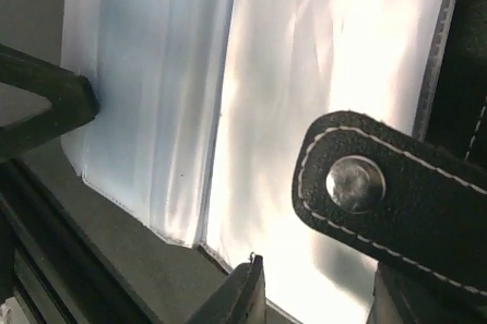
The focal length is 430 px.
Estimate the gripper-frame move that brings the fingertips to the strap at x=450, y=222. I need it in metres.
0.019 m right / 0.032 m up / 0.019 m back
